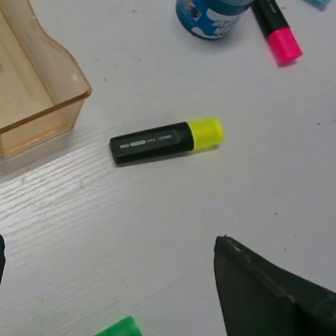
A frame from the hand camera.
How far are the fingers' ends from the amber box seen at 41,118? 15.2 cm.
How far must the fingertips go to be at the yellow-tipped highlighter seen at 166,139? 21.1 cm.
